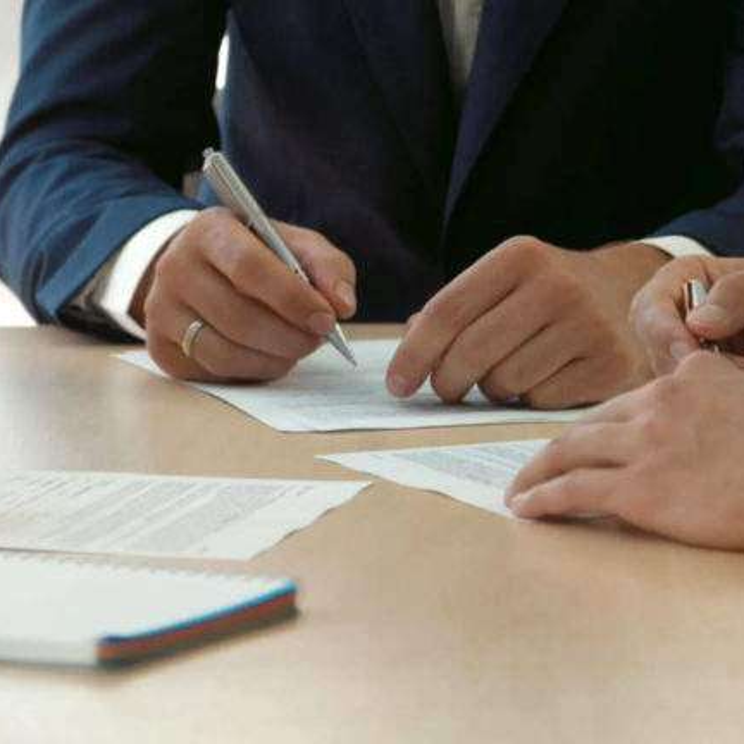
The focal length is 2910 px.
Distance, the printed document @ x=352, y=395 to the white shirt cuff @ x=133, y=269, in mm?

181 millimeters

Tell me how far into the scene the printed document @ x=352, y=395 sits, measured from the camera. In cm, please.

139.1 centimeters

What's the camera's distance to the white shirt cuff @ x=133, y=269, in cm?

151.4 centimeters

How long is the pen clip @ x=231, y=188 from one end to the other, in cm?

4.7 centimeters

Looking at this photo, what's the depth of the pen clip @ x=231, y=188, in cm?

140.9 centimeters

